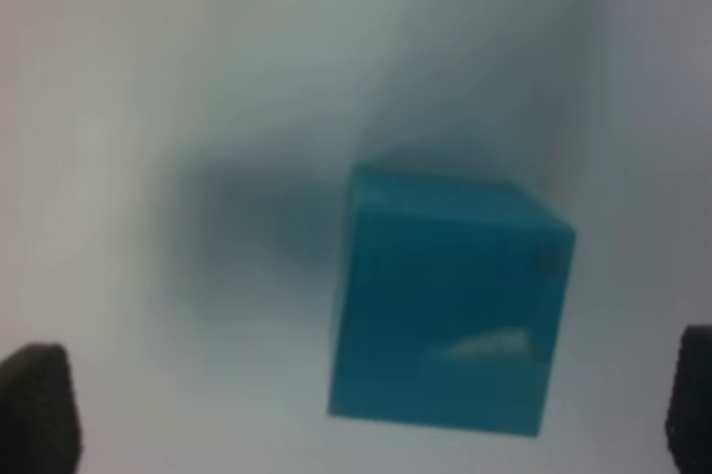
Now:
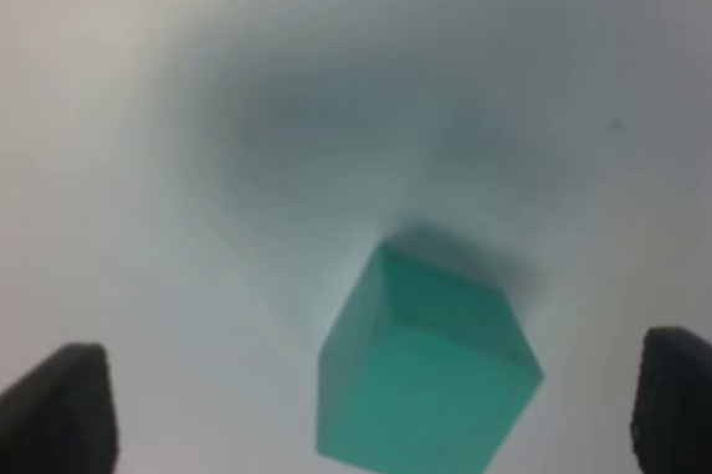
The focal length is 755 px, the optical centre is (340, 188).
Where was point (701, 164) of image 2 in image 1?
out of view
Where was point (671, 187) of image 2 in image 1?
out of view
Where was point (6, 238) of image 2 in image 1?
out of view
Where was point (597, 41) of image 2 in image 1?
[409, 468]
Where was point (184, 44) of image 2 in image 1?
out of view
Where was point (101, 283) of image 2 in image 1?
out of view
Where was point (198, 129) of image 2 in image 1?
out of view
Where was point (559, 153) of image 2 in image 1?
out of view
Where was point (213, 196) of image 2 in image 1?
out of view
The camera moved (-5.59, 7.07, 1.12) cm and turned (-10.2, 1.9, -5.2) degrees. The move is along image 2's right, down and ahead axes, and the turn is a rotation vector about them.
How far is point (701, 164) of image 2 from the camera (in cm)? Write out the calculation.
Same point in image 1: out of view, so can't triangulate
Depth ≈ 19.4 cm
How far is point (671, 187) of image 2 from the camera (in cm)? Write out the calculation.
Same point in image 1: out of view, so can't triangulate
Depth ≈ 19.6 cm
